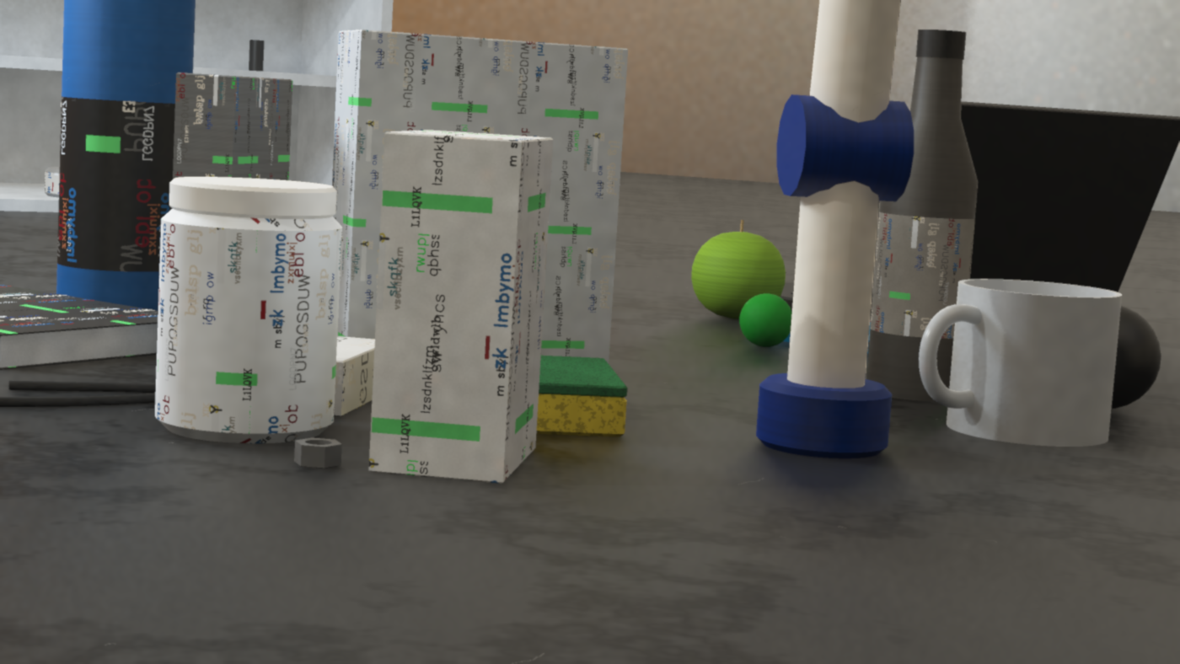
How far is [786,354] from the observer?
137.5cm

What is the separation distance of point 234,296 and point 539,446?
0.171 meters

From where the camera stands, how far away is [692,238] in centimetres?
251.1

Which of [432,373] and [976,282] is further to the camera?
[976,282]

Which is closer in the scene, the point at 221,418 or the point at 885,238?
the point at 221,418

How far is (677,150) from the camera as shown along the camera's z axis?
4633 mm

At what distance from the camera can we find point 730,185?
4.241 metres

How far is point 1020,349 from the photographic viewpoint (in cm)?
104.6

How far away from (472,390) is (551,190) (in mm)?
321

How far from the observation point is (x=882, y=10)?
37.36 inches

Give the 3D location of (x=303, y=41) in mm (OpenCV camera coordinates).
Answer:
(-412, -417, 2720)

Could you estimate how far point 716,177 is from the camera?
4.610 m

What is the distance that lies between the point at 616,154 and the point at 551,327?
0.114 meters

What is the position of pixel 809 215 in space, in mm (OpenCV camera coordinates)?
(113, -60, 976)

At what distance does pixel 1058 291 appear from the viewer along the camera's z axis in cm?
112.2

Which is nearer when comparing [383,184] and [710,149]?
[383,184]

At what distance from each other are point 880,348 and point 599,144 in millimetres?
221
